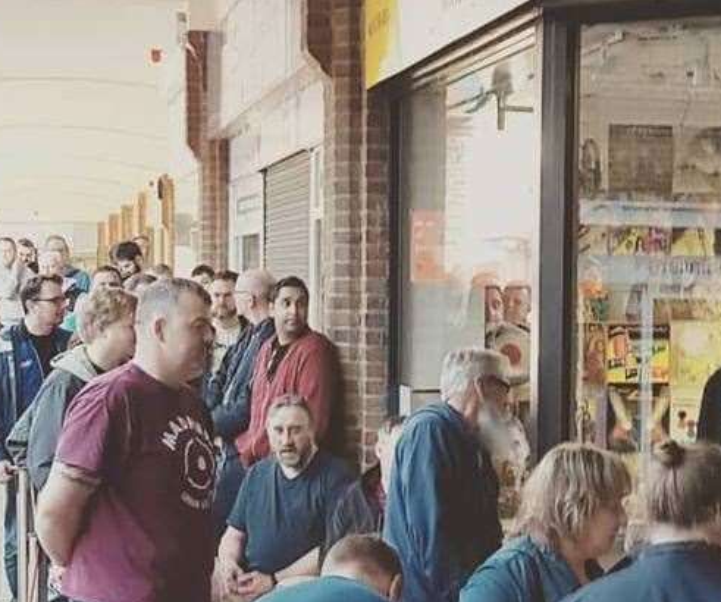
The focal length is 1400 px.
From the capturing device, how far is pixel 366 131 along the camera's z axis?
253 inches

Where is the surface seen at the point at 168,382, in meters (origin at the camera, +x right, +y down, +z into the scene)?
(-0.52, 0.22, 3.92)

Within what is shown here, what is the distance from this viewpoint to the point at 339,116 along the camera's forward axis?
6454 millimetres

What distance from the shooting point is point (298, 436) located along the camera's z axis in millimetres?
4780

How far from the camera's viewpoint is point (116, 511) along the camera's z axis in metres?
3.82

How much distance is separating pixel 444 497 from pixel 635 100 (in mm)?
1487

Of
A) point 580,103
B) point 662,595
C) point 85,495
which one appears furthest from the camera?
point 580,103

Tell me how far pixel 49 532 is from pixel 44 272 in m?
5.46

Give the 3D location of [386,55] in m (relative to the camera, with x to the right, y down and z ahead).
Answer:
(0.11, -1.03, 5.84)

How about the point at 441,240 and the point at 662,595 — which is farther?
the point at 441,240

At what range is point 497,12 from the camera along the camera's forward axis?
14.1ft

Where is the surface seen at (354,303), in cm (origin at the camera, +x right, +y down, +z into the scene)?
(-3, 1, 651)

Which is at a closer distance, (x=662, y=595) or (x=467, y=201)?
(x=662, y=595)

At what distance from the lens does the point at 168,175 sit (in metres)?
18.5

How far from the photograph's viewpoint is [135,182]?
1081 inches

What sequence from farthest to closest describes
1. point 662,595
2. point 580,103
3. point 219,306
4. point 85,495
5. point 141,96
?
point 141,96
point 219,306
point 580,103
point 85,495
point 662,595

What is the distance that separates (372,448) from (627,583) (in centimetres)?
391

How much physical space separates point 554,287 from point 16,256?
29.1 ft

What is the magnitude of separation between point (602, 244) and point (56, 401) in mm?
1920

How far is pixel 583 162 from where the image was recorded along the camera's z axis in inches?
176

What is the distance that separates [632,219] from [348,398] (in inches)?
90.2

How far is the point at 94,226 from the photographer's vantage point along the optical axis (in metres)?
52.8

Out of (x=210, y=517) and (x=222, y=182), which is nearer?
(x=210, y=517)
